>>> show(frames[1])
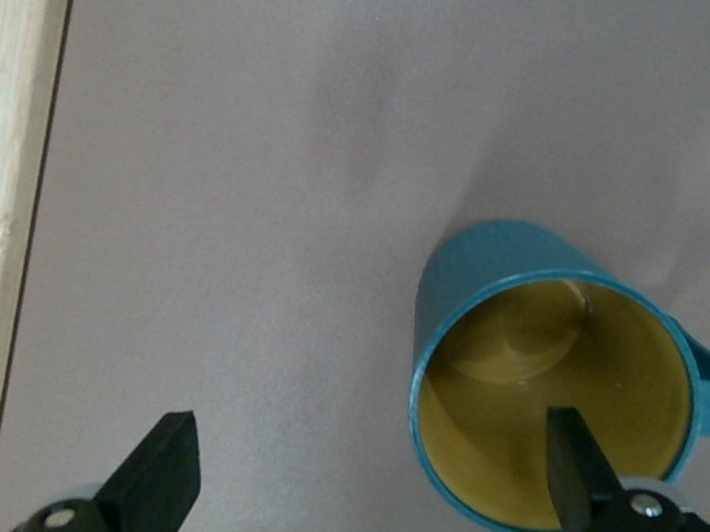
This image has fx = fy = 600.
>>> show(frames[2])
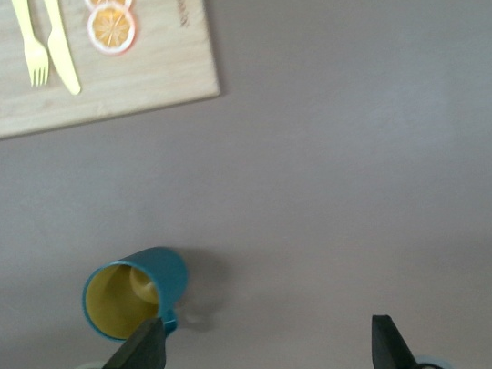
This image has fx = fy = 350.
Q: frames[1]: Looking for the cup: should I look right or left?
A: right
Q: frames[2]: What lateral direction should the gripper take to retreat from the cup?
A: right
